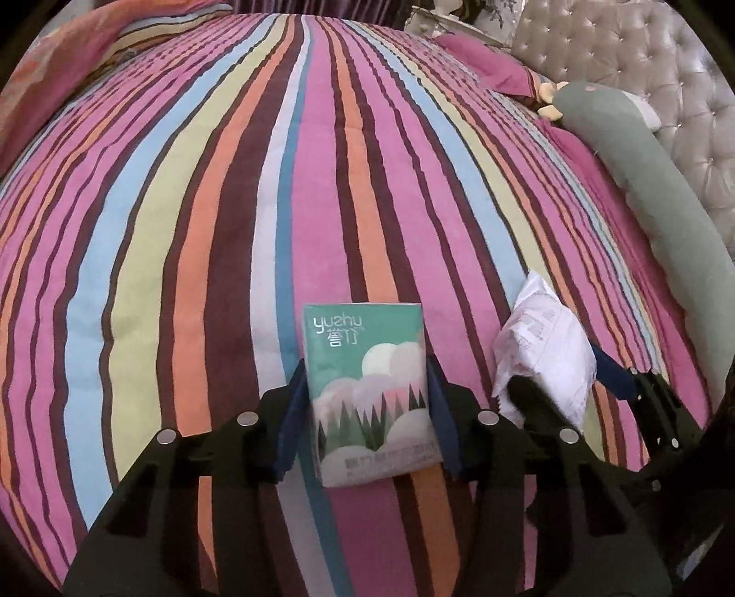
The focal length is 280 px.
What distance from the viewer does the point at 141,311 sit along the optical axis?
10.6 centimetres

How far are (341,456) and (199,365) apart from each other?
72 mm

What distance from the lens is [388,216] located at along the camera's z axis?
175mm

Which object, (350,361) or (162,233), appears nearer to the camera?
(350,361)

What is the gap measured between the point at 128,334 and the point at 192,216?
0.249ft

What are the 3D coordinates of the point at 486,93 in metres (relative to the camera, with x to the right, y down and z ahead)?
(0.255, -0.435, 0.445)

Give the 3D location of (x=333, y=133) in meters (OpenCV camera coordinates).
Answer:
(-0.028, -0.136, 0.204)

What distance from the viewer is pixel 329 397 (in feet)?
0.310

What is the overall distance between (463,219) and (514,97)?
24.73 inches

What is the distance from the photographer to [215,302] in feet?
0.396

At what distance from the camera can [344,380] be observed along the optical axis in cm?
9.6

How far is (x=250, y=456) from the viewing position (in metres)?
0.064

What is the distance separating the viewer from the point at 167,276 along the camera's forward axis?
118mm

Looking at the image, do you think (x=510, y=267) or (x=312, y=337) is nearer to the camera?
(x=312, y=337)

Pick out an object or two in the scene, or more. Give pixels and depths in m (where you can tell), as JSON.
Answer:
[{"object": "green pack", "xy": [372, 395], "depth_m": 0.097}, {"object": "striped bedspread", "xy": [184, 230], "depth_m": 0.131}, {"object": "tufted headboard", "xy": [643, 69]}]

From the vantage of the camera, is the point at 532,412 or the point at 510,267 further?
the point at 510,267

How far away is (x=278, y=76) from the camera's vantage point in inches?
9.60

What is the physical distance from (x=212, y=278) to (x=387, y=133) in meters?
0.197
